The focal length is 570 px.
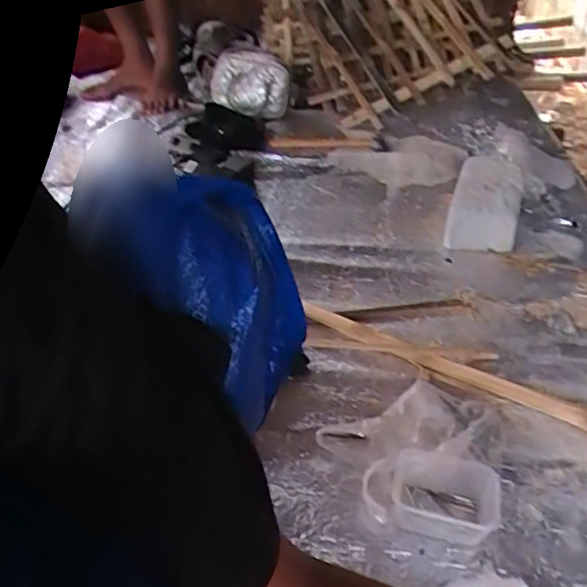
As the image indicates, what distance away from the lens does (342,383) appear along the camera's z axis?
755mm

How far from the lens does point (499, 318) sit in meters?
0.854

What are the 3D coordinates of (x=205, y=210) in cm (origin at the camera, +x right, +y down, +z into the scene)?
(-4.6, -4.4, 30.0)

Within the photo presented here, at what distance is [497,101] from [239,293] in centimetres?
128.8

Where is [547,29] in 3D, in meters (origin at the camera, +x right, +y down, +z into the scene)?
(0.936, -0.973, 2.092)

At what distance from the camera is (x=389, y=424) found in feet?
2.204

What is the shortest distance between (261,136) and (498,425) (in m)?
0.895

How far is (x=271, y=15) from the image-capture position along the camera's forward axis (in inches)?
63.93

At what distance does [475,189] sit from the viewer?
3.182ft

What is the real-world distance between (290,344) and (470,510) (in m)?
0.354

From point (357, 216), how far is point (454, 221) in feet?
0.593

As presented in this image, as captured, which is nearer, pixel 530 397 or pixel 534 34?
pixel 530 397

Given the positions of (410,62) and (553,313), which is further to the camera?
(410,62)

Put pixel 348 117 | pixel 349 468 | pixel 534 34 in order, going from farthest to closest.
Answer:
1. pixel 534 34
2. pixel 348 117
3. pixel 349 468

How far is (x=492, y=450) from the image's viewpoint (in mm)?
657

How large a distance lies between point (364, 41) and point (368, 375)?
100.8 cm

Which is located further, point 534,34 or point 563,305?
point 534,34

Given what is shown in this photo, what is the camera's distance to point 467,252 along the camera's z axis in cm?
95.4

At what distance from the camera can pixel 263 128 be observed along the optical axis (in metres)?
1.356

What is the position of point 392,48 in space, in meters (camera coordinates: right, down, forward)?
(0.240, -0.598, 1.383)

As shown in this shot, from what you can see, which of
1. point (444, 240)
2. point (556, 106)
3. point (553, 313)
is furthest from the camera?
point (556, 106)

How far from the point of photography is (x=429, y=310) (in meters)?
0.855

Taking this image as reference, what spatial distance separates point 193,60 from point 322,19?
39.6 cm
